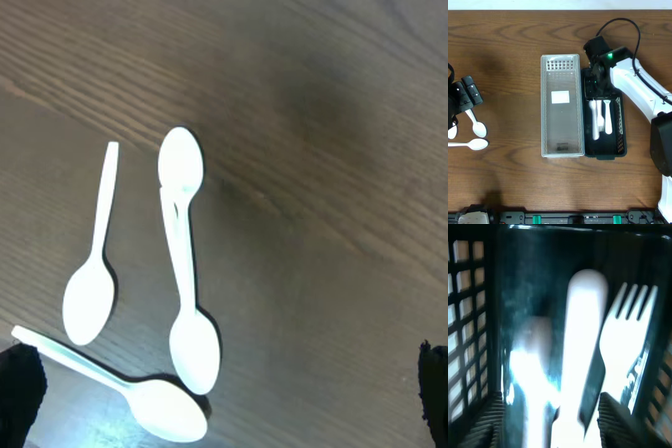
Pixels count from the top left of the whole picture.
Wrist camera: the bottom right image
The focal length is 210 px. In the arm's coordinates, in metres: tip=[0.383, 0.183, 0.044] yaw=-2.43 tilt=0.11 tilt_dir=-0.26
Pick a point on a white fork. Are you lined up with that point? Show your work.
White fork: pixel (624, 336)
Going straight down, the gripper lands at: (553, 355)
Error right in the picture ~ 0.045 m
Error up in the picture ~ 0.017 m
Picture right, in the arm's axes = (cos(yaw), sin(yaw)) = (cos(-2.43), sin(-2.43)) = (-0.757, -0.653)
Picture up, in the arm's axes = (-sin(yaw), cos(yaw)) = (0.653, -0.757)
Move = error right * picture right + error up * picture up = 0.045 * (-0.757, -0.653) + 0.017 * (0.653, -0.757) = (-0.023, -0.042) m
Target = tip + move = (0.383, 0.183) + (-0.023, -0.042) = (0.360, 0.141) m
Length of the move = sqrt((-0.023)**2 + (-0.042)**2) = 0.048 m
Lined up (within 0.02 m)? 0.048 >= 0.02, so no
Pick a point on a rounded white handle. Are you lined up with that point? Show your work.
Rounded white handle: pixel (584, 344)
Going straight down, the gripper lands at: (553, 355)
Error right in the picture ~ 0.020 m
Error up in the picture ~ 0.012 m
Picture right, in the arm's axes = (cos(yaw), sin(yaw)) = (cos(-2.43), sin(-2.43)) = (-0.757, -0.653)
Picture up, in the arm's axes = (-sin(yaw), cos(yaw)) = (0.653, -0.757)
Move = error right * picture right + error up * picture up = 0.020 * (-0.757, -0.653) + 0.012 * (0.653, -0.757) = (-0.007, -0.022) m
Target = tip + move = (0.383, 0.183) + (-0.007, -0.022) = (0.376, 0.161) m
Length of the move = sqrt((-0.007)**2 + (-0.022)**2) = 0.023 m
Lined up (within 0.02 m)? 0.023 >= 0.02, so no
